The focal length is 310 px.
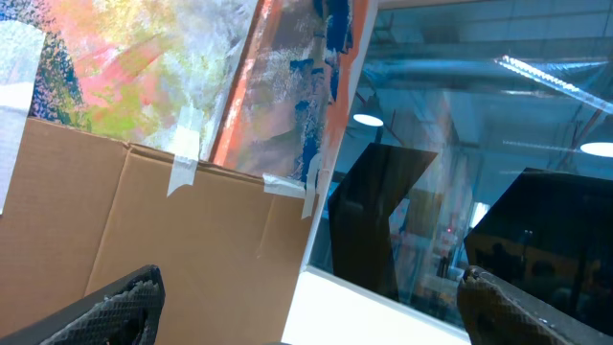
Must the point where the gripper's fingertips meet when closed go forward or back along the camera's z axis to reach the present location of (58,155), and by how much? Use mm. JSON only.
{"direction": "forward", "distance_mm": 315}

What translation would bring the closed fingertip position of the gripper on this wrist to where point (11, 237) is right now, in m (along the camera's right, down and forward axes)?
(-0.371, 0.046, 0.290)

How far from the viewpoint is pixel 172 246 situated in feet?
1.896

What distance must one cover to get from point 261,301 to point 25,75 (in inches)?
26.71

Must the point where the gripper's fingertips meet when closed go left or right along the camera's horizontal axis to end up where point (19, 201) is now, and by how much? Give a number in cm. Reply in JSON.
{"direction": "left", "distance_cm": 36.1}

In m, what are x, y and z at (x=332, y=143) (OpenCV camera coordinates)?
(0.075, -0.094, 0.982)

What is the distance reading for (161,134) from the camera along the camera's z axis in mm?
527

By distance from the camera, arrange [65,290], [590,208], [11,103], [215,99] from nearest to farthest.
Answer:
1. [11,103]
2. [65,290]
3. [215,99]
4. [590,208]

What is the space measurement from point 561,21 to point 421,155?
460mm

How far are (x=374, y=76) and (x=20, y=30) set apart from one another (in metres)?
0.840

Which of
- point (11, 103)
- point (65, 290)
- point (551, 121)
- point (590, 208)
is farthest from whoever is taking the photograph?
point (551, 121)

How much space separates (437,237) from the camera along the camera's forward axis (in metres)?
0.828

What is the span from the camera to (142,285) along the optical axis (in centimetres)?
8.5

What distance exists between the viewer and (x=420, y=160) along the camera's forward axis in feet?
2.898

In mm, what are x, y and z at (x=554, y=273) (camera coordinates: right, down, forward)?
(558, 228, 700)

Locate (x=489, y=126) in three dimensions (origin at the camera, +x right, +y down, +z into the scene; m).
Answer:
(0.472, -0.121, 0.806)

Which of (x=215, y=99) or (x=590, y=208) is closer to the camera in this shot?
(x=215, y=99)

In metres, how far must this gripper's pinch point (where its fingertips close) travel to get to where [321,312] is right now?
0.904

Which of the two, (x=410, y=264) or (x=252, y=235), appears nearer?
(x=252, y=235)

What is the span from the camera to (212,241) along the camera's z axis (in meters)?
0.651

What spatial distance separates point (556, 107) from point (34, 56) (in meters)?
1.006

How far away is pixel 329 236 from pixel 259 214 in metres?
0.309

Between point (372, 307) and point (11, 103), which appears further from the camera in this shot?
point (372, 307)

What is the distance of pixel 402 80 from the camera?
36.99 inches

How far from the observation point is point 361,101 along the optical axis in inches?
39.40

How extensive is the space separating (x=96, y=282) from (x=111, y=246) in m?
0.057

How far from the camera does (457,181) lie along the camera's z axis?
2.712 ft
